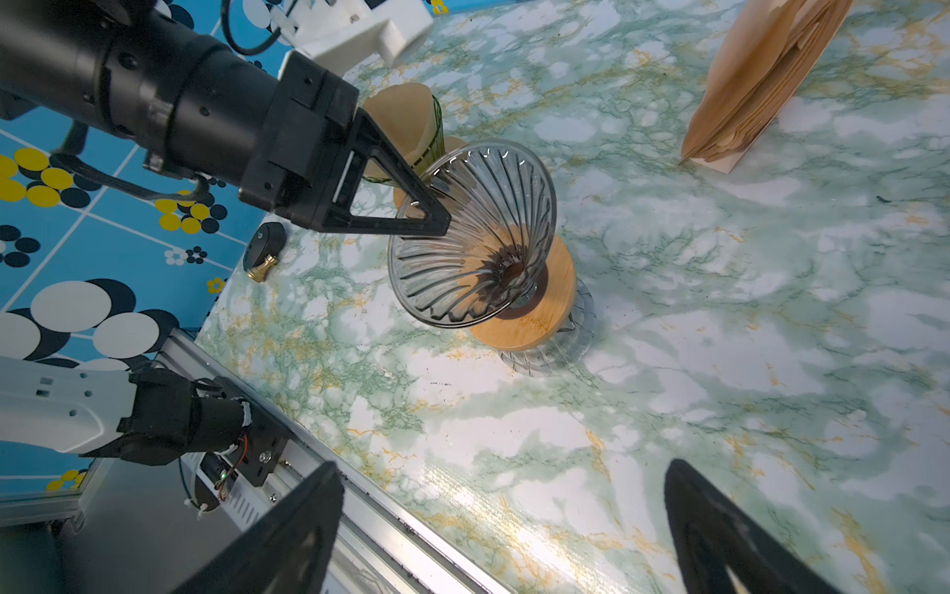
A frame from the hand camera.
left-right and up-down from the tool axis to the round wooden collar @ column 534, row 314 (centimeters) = 2.7 to the right; 3.9 down
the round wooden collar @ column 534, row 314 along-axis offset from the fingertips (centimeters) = 15.0
